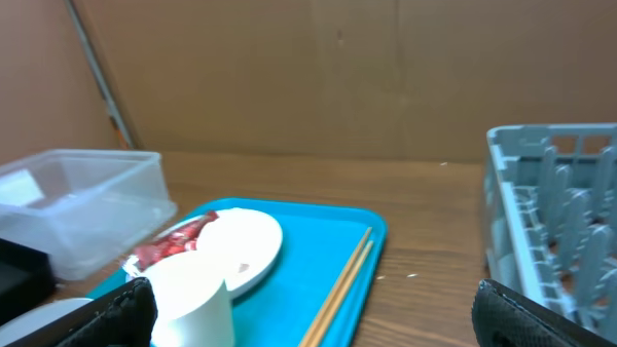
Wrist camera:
Depth-wise, of the point at x=432, y=241 and the point at x=30, y=67, the nearer is the point at x=432, y=241.
In terms of distance to the camera, between the point at x=599, y=319 and the point at x=34, y=291 the larger belongs to the point at x=34, y=291.
Along the camera's viewing axis, the point at x=208, y=284 is 26.2 centimetres out.
The 3D distance between the point at x=34, y=291 and the point at x=76, y=66 comes to 78.2 centimetres.
From the lens, the point at x=193, y=102 is about 78.9 centimetres away.
In the real scene, the point at x=432, y=241 and the point at x=193, y=102 are separated by 62.5 centimetres, point to point.
The real-world distance between the point at x=599, y=319 and the point at x=30, y=67 is approximately 117.5 centimetres.
